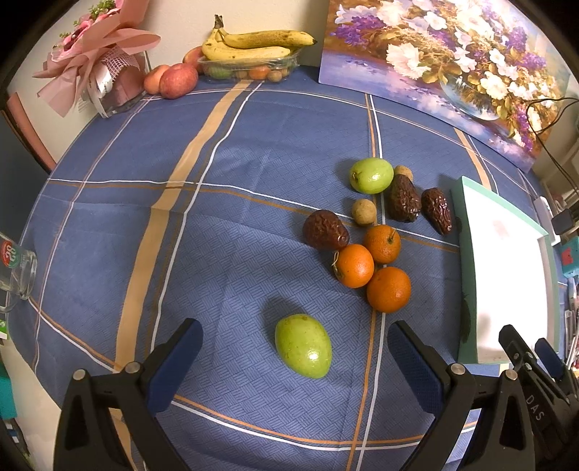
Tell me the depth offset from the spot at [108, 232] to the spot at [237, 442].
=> -2.4 inches.
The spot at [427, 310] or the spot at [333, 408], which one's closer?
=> The spot at [333, 408].
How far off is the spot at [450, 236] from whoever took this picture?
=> 8.6 inches.
